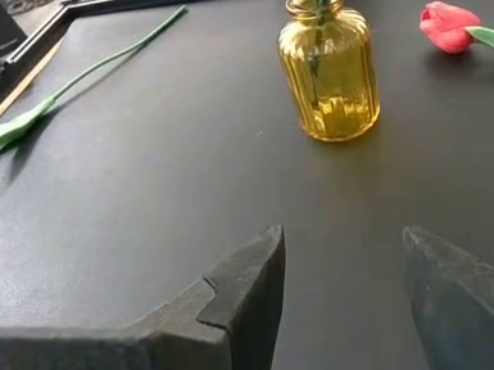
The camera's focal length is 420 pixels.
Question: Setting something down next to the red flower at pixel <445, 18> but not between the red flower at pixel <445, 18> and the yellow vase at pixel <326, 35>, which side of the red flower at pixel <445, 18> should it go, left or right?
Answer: right

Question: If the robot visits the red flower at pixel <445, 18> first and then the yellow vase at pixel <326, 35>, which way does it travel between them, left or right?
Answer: left

